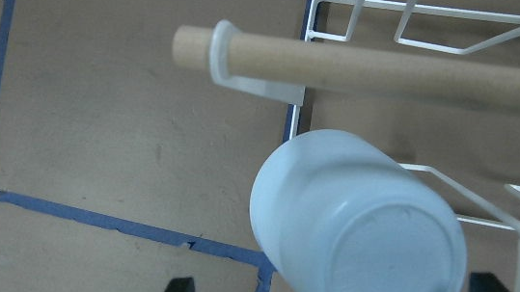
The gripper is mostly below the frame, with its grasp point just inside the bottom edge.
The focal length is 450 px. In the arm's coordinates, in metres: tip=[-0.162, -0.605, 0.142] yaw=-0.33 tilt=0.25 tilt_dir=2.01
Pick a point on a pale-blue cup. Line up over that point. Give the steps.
Pale-blue cup: at (357, 239)
Where the gripper would land: (330, 288)
Error right in the image: about 0.011 m
Error up in the image: about 0.021 m
Image right, in the arm's axes = (cos(yaw), sin(yaw)) = (cos(-0.33), sin(-0.33)) = (0.946, -0.324)
Image up, in the arm's axes = (-sin(yaw), cos(yaw)) = (0.324, 0.946)
Move = error right * image right + error up * image up = 0.011 * (0.946, -0.324) + 0.021 * (0.324, 0.946) = (0.017, 0.016) m
New position = tip + move = (-0.162, -0.605) + (0.017, 0.016) = (-0.145, -0.589) m
Length of the move = sqrt(0.017^2 + 0.016^2) = 0.023 m
Lined up already (within 0.02 m)? 0.023 >= 0.02, so no
